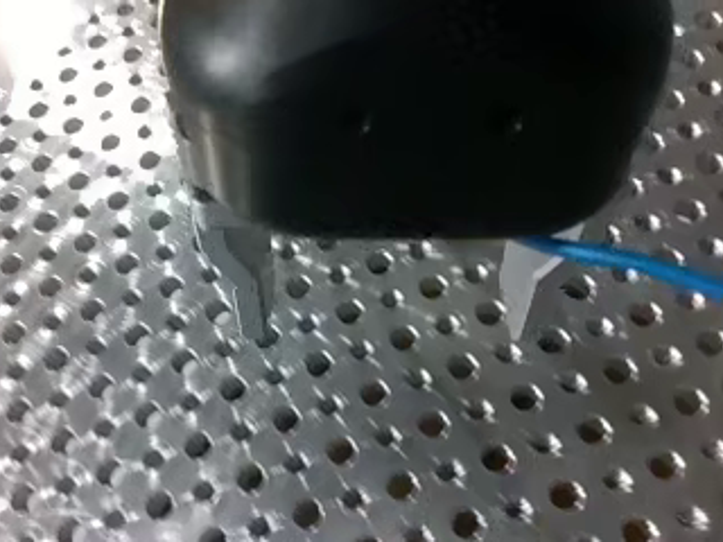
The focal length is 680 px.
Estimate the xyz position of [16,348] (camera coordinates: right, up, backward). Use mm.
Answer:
(-119, -27, -233)

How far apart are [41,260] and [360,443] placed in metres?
0.14

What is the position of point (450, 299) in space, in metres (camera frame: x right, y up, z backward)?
(0.029, -0.009, -0.222)

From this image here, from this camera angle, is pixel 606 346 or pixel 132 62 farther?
pixel 132 62

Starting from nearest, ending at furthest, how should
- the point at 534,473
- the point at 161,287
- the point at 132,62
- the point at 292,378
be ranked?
1. the point at 534,473
2. the point at 292,378
3. the point at 161,287
4. the point at 132,62

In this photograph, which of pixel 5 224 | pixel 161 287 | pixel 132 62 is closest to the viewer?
pixel 161 287

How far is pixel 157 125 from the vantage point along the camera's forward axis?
0.27 m

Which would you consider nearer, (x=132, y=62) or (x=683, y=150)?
(x=683, y=150)

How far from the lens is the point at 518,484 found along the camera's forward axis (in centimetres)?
19.3

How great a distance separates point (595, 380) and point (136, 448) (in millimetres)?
141

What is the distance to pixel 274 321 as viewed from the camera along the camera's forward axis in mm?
225

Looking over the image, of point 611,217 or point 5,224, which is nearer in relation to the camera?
point 611,217

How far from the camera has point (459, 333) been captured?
0.708ft

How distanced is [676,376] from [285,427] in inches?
4.57

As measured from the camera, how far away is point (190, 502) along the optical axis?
0.20 metres

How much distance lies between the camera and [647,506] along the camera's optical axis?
18.7 cm

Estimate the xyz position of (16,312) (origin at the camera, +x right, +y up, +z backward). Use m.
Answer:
(-0.122, -0.015, -0.240)

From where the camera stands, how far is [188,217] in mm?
249

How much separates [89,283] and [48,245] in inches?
0.99

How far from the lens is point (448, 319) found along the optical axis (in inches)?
8.63

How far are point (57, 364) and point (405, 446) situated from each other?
4.78 inches

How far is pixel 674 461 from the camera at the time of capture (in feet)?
0.63
